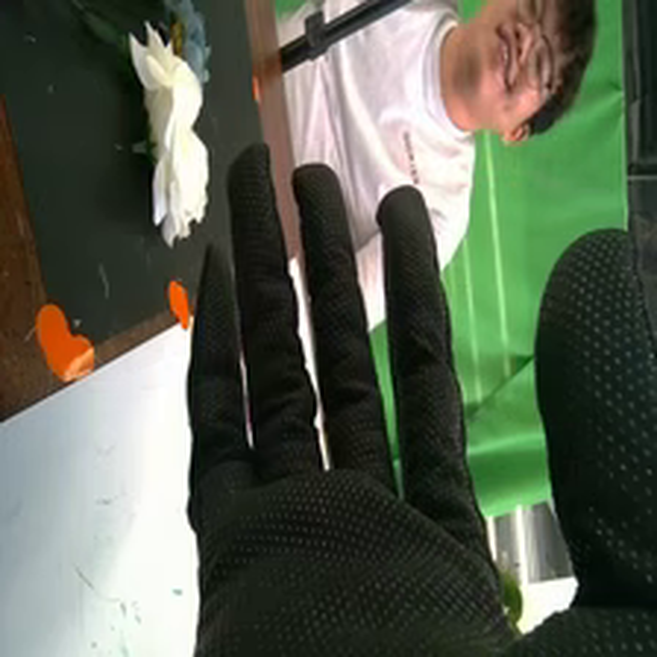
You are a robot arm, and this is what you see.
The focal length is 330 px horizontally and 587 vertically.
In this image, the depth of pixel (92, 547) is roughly 15.2cm.
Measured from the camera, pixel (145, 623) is 17.4cm away.
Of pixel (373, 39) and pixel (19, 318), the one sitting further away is pixel (373, 39).
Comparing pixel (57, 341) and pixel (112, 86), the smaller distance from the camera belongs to pixel (57, 341).
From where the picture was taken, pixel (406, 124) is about 66.6cm away.
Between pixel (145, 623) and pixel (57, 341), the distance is 9.2cm.
